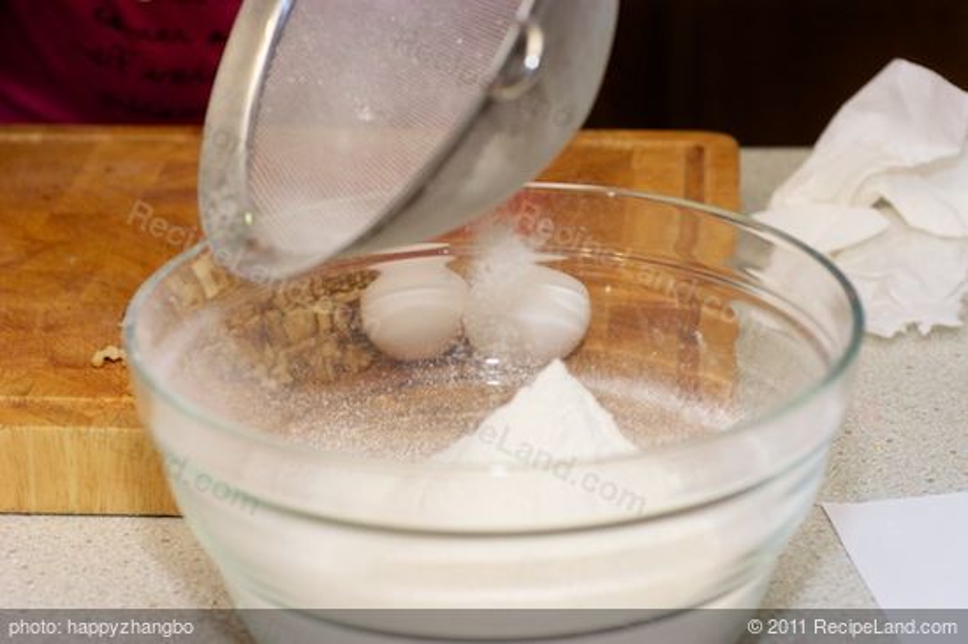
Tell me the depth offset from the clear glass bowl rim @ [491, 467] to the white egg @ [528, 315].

around 0.203 meters

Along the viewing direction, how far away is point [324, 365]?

around 0.913 meters

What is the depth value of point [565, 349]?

around 0.943 meters

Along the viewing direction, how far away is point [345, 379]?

around 0.918 meters

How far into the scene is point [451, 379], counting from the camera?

around 0.936 meters

